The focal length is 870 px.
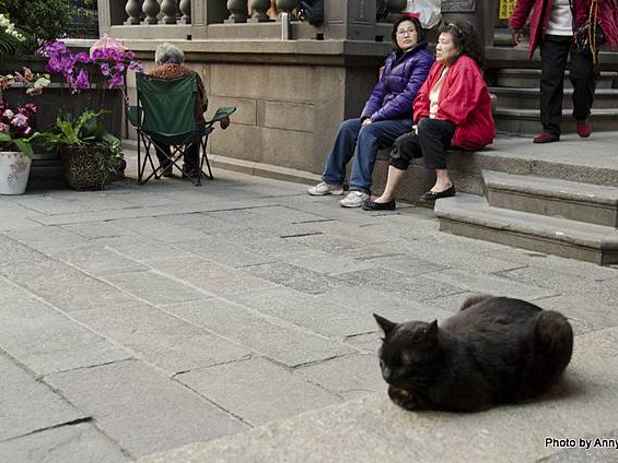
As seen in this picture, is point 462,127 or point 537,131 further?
point 537,131

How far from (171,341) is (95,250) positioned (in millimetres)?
2064

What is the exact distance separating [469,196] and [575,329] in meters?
3.25

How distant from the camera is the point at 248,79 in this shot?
10118mm

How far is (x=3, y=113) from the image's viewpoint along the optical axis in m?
8.11

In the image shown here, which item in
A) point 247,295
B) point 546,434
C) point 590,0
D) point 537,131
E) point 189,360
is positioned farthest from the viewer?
point 537,131

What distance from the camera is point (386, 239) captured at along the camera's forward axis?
21.0 ft

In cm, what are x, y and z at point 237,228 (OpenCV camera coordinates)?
(-55, -2, 673)

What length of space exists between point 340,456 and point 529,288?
102 inches

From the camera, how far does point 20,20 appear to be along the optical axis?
31.3 feet

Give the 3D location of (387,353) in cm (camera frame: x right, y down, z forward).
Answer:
(27, 41, 293)

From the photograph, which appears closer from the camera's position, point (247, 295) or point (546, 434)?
point (546, 434)

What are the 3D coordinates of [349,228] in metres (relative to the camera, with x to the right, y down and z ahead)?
(0.32, -0.02, 6.80)

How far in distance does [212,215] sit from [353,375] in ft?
12.8

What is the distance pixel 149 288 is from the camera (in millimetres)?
4899

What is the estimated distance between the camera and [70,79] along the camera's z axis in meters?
8.65

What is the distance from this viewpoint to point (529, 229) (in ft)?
19.9

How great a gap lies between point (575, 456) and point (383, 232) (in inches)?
157

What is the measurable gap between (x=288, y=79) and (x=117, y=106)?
189 cm

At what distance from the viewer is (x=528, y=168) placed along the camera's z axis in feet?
22.9

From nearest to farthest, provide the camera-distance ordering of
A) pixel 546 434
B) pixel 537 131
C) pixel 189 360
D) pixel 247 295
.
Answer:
1. pixel 546 434
2. pixel 189 360
3. pixel 247 295
4. pixel 537 131

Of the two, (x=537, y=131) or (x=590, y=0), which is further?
(x=537, y=131)

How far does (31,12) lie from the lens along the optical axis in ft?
31.2
